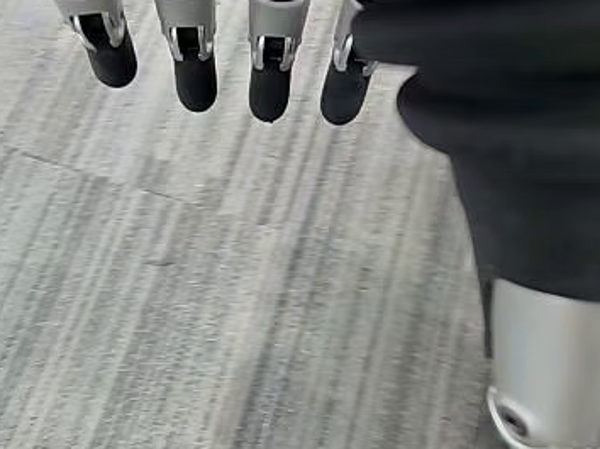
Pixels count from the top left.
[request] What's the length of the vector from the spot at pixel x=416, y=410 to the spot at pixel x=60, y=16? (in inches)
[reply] about 23.8 inches
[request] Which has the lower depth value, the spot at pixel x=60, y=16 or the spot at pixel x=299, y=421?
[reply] the spot at pixel x=299, y=421
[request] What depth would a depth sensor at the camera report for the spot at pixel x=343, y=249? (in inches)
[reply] about 21.6 inches
